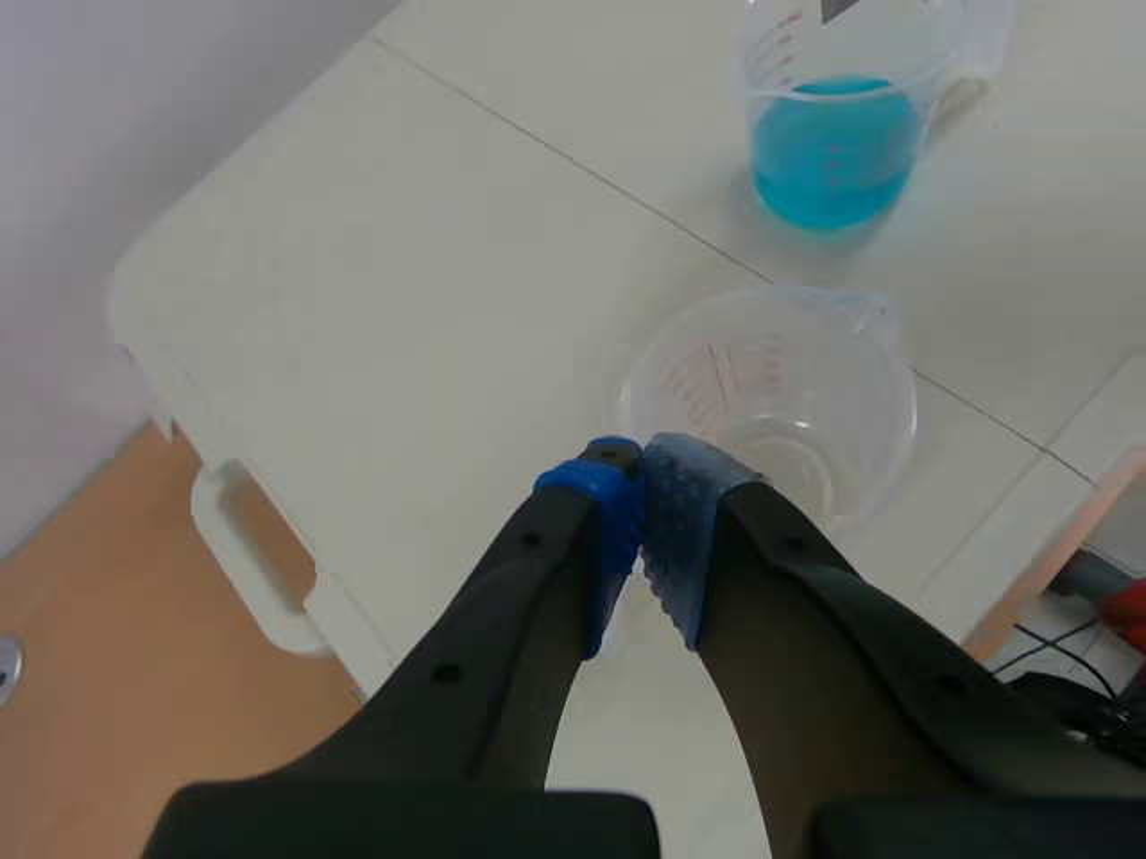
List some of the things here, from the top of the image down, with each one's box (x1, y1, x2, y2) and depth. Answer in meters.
1. clear plastic measuring cup: [741, 0, 1019, 231], 0.273 m
2. blue liquid: [752, 77, 922, 231], 0.306 m
3. clear plastic measuring cup: [618, 286, 915, 537], 0.286 m

